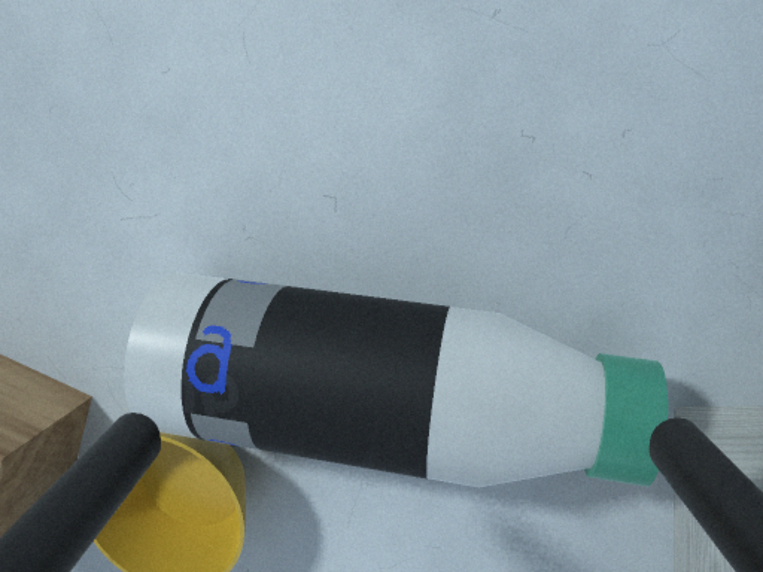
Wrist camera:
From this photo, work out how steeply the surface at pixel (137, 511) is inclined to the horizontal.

Approx. 66°

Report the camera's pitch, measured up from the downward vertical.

Approx. 20°

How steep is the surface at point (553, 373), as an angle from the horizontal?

Approx. 56°

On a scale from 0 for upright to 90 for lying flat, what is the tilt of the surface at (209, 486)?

Approx. 90°

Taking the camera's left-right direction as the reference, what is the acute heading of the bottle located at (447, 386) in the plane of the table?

Approx. 4°

